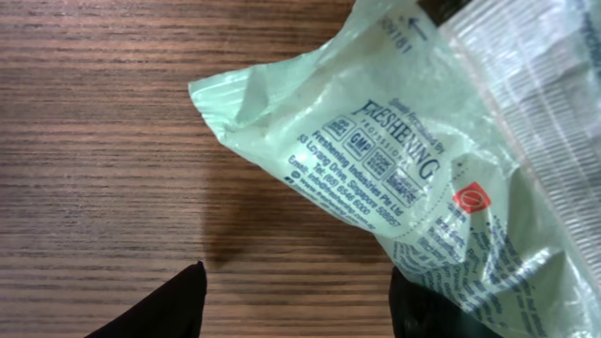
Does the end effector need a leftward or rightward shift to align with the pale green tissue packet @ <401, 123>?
right
